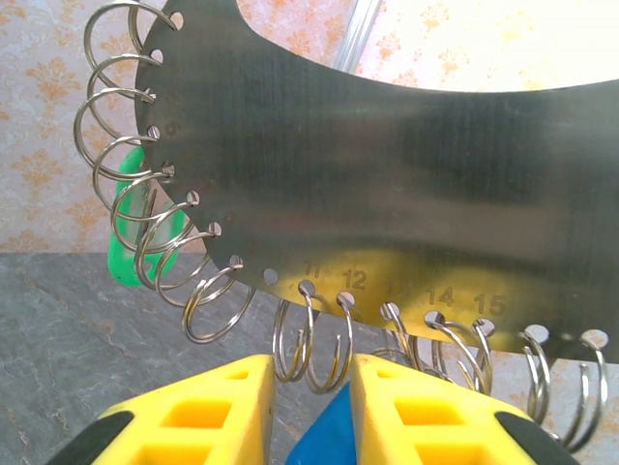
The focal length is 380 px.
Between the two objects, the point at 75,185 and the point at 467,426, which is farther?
the point at 75,185

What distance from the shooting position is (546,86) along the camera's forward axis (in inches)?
21.37

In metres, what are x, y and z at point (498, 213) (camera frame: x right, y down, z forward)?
(0.042, -0.004, 0.086)

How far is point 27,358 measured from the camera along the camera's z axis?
35.3cm

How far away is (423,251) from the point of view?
9.1 cm

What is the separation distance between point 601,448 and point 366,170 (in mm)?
598

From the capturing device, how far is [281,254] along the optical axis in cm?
10.0

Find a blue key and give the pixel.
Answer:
(324, 436)

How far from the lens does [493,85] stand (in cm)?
59.4

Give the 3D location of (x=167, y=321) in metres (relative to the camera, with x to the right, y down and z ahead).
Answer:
(-0.185, 0.116, 0.478)

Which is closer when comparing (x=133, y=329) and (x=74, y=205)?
(x=133, y=329)

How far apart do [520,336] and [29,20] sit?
0.598 metres

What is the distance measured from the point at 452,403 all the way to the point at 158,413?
5.2 centimetres

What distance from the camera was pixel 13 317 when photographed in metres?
0.392

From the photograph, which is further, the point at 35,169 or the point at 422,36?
the point at 422,36

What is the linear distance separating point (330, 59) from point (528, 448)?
809 millimetres

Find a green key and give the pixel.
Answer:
(134,226)

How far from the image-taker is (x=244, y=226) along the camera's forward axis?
101mm

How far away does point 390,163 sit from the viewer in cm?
9.0

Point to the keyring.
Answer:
[350,340]
